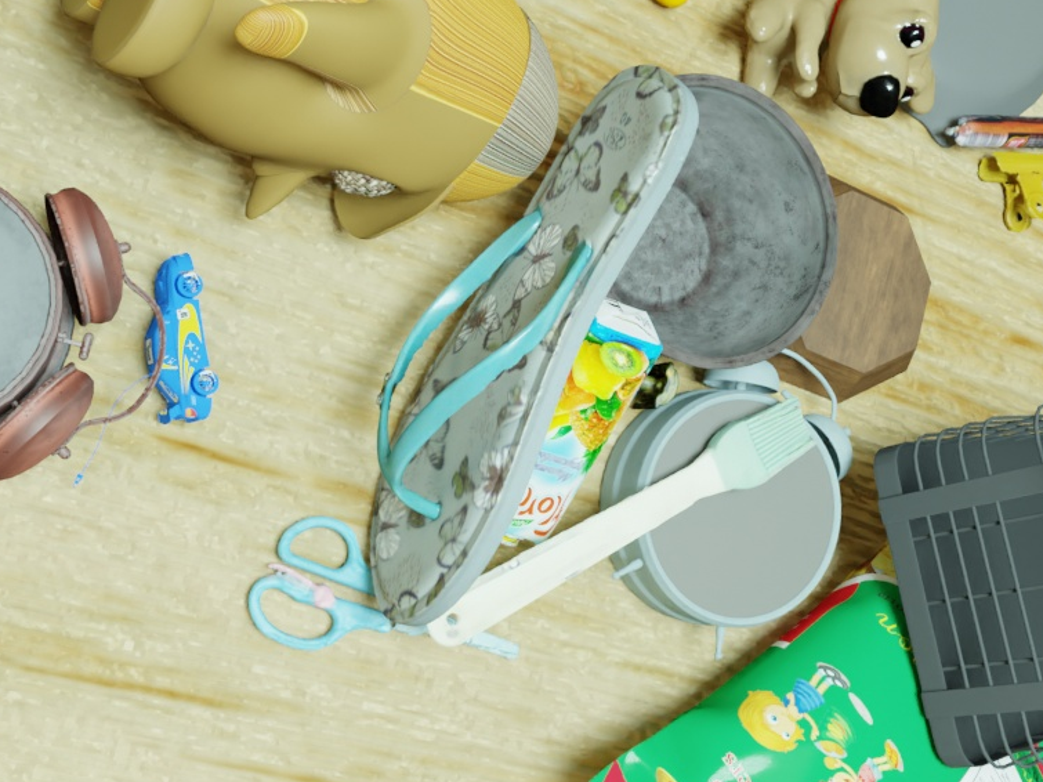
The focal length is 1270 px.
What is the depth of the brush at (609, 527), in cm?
60.0
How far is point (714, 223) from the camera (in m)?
0.611
